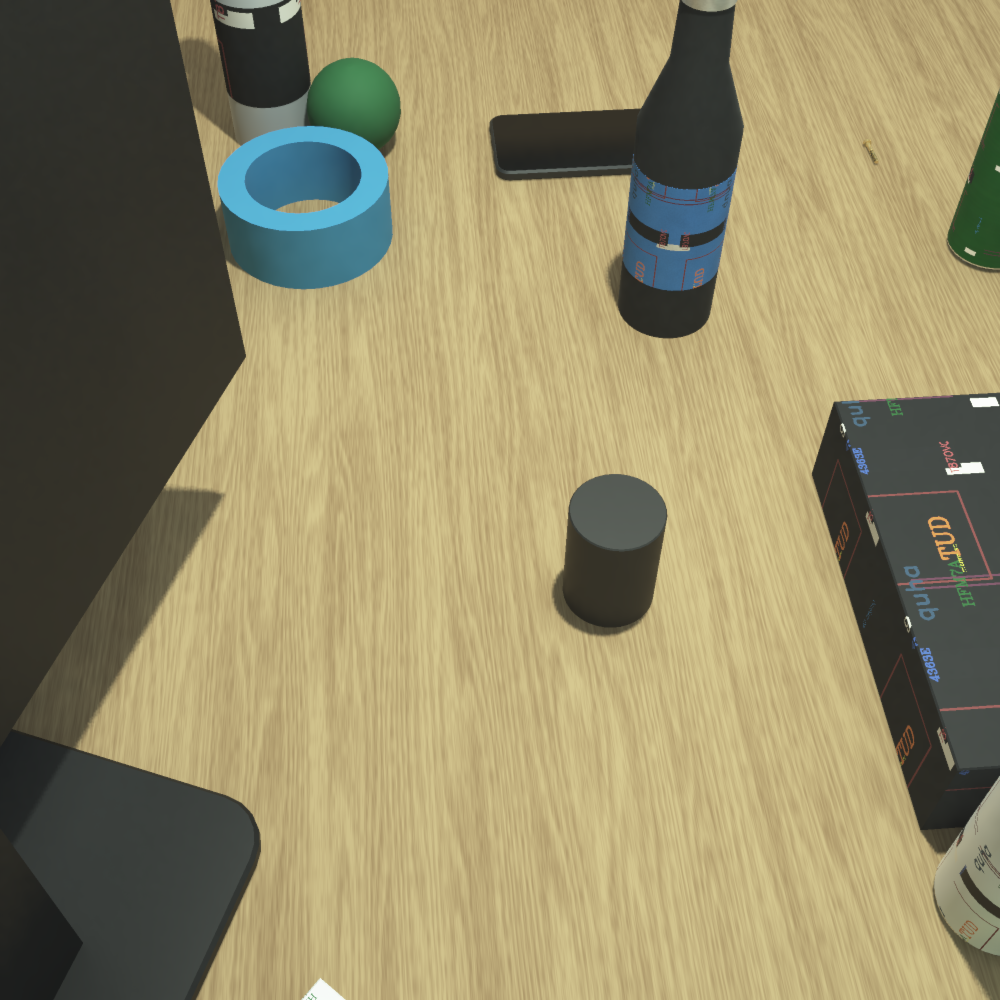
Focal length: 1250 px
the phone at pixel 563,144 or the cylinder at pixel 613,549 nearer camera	The cylinder.
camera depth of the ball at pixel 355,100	86 cm.
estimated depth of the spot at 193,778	60 cm.
